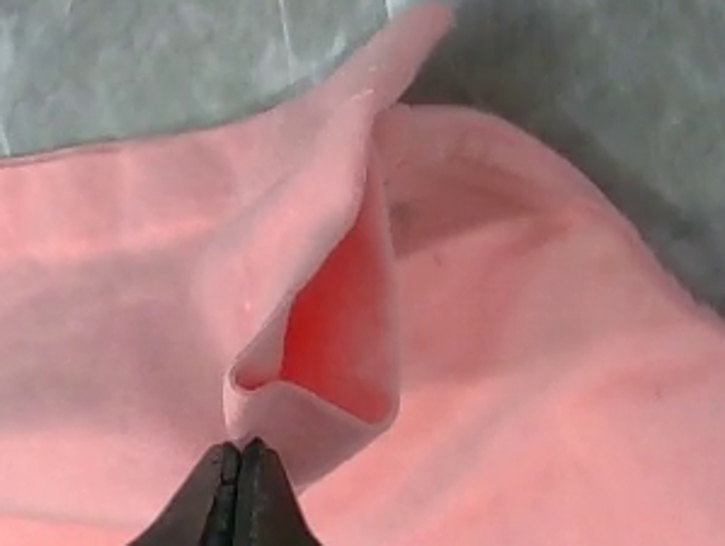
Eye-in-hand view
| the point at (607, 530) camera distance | 0.201m |
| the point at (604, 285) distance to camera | 0.191m |
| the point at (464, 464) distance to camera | 0.211m |
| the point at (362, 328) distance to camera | 0.187m |
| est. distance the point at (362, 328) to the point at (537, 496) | 0.057m |
